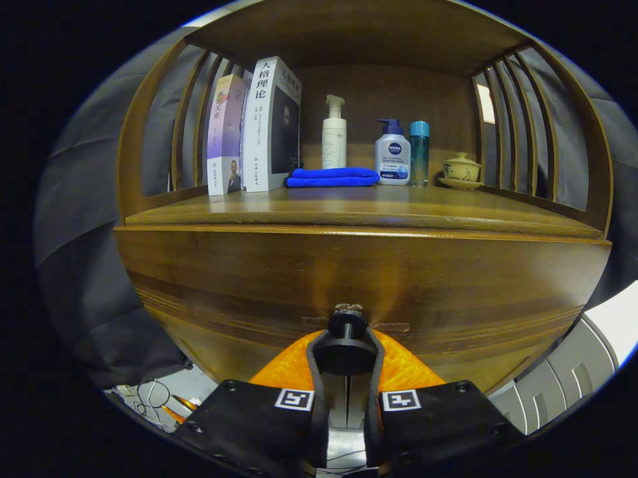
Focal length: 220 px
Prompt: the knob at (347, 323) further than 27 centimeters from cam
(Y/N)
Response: N.

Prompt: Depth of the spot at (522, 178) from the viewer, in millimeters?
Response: Around 223 millimeters.

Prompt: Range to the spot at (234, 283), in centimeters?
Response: Around 14.8 centimeters.

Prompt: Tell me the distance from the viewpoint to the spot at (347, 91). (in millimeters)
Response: Around 380 millimeters.

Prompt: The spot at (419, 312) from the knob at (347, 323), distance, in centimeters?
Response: Around 4.8 centimeters.

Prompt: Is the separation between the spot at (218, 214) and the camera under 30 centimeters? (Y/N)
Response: Y.

